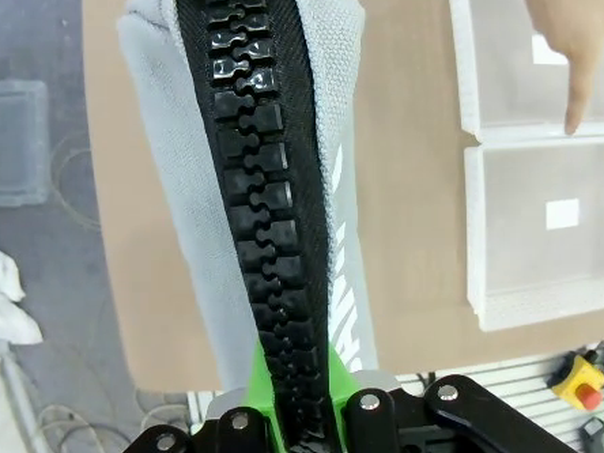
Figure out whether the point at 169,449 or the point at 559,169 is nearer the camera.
point at 169,449
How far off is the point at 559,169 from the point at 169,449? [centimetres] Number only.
64.2
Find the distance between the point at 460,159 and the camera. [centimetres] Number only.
58.1
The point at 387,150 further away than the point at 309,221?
yep
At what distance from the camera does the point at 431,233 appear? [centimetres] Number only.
59.7
